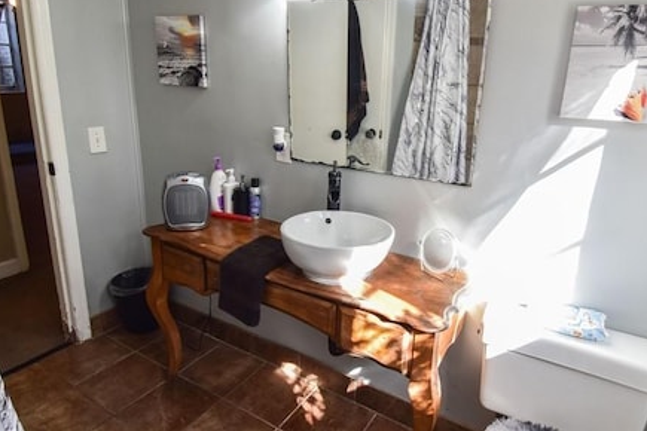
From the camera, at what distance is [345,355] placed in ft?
6.73

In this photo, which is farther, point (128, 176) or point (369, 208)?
point (128, 176)

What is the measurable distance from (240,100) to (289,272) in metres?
0.92

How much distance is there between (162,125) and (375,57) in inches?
51.0

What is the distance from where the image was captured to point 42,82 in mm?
2087

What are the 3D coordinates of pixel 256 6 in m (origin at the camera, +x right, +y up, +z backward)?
(-0.28, 0.89, -1.91)

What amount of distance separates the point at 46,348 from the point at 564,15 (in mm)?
2775

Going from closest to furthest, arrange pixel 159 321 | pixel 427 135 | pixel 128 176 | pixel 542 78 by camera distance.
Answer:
pixel 542 78
pixel 427 135
pixel 159 321
pixel 128 176

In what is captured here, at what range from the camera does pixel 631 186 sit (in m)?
1.29

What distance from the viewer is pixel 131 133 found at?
2.52 metres

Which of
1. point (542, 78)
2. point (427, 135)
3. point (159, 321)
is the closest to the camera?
point (542, 78)

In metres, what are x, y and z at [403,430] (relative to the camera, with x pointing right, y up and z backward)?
(0.35, -0.91, -1.91)

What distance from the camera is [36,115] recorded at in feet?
7.03

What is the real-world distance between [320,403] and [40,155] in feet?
5.72

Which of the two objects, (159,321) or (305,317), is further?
(159,321)

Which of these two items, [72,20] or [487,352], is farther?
[72,20]

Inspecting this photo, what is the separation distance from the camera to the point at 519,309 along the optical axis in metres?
1.47

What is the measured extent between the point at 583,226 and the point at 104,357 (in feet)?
7.51

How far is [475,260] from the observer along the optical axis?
1.62 metres

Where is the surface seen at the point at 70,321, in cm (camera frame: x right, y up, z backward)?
(-131, -55, -246)

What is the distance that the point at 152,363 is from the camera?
235 cm

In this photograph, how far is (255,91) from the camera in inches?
79.9

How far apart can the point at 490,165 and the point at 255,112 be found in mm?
1083
